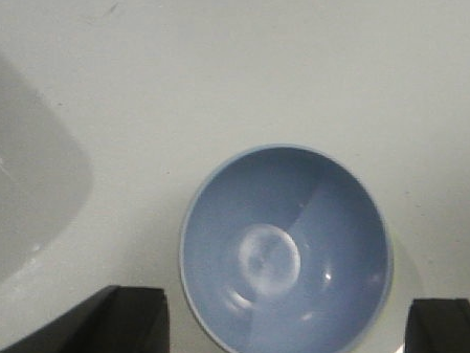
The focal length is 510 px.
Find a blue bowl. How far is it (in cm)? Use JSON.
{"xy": [287, 262], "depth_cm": 36.6}
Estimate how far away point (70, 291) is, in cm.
34.3
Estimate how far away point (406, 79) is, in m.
0.421
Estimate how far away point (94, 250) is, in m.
0.353
